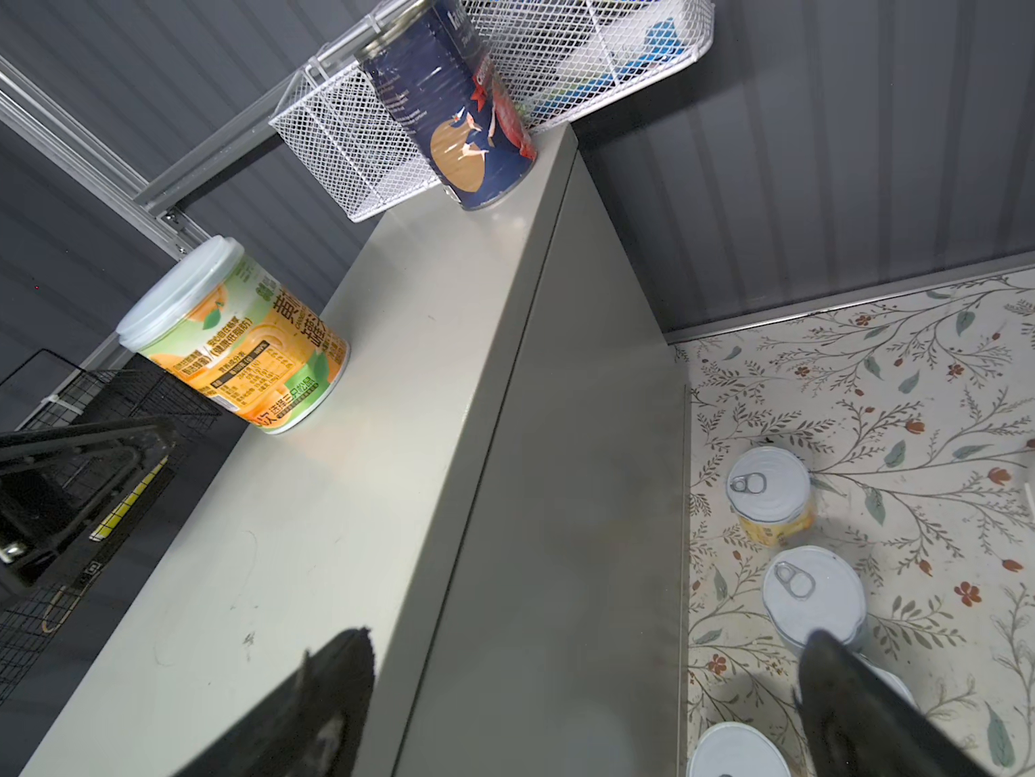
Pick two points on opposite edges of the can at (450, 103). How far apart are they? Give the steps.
Real size: about 6.9 cm
Endpoints: (407, 131), (497, 74)
Size in pixels = sqrt((497 - 407)^2 + (131 - 74)^2) = 107 px
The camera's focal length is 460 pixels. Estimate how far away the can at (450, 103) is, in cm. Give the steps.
Depth = focal length * real size / size in pixels = 460 * 6.9 / 107 = 29.7 cm
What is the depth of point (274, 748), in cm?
6.5
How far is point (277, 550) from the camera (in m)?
0.217
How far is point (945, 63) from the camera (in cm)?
40.6
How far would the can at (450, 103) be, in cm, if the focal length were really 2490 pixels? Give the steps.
Depth = focal length * real size / size in pixels = 2490 * 6.9 / 107 = 160.6 cm
